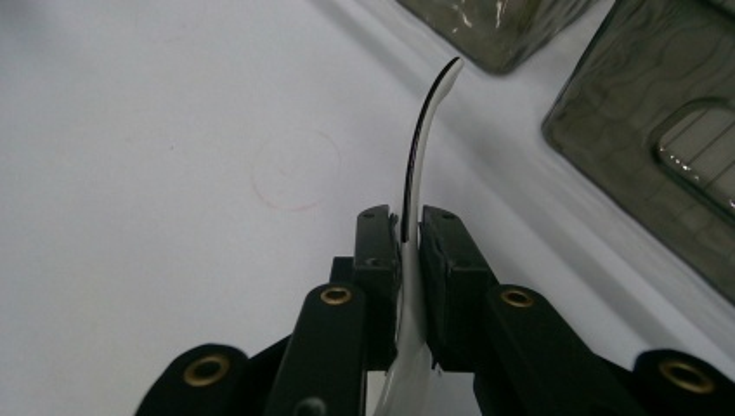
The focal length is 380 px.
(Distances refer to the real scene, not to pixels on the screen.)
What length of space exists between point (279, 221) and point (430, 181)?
64 mm

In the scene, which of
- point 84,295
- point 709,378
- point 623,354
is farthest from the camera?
point 84,295

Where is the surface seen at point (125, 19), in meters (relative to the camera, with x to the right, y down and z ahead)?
(-0.131, -0.102, 0.203)

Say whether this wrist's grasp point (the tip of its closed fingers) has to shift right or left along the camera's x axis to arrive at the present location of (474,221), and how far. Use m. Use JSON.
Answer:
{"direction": "right", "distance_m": 0.033}

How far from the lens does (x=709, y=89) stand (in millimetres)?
92

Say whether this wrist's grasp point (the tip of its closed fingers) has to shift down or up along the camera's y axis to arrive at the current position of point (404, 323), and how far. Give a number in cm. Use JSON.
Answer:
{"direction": "down", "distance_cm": 1.9}

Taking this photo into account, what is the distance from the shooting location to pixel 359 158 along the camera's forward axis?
0.161 metres

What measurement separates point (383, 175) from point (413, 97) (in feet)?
0.133

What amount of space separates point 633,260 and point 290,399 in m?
0.139

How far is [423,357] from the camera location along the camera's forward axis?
85 millimetres

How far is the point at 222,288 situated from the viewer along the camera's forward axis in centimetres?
14.6

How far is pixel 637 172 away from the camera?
4.95 inches

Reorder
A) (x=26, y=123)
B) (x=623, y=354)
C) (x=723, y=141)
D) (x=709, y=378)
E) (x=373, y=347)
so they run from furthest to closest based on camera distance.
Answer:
(x=26, y=123) → (x=623, y=354) → (x=723, y=141) → (x=373, y=347) → (x=709, y=378)

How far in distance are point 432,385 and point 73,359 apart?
134mm

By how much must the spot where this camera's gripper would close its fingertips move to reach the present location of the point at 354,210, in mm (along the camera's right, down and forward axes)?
(-14, -6, 40)

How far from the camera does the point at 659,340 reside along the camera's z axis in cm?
12.6

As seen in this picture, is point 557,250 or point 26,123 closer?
point 557,250

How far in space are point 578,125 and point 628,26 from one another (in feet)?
0.136

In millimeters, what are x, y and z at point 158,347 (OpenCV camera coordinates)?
(-78, 52, 141)

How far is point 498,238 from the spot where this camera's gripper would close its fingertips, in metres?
0.052

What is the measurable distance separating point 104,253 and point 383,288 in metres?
0.140

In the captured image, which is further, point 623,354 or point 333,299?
point 623,354

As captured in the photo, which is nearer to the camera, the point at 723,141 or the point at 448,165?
the point at 723,141

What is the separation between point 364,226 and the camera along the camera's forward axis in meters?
0.091

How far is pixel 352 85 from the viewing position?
0.174 metres

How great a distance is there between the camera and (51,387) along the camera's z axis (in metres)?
0.139

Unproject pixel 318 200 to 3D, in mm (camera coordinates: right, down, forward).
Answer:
(-20, -3, 156)
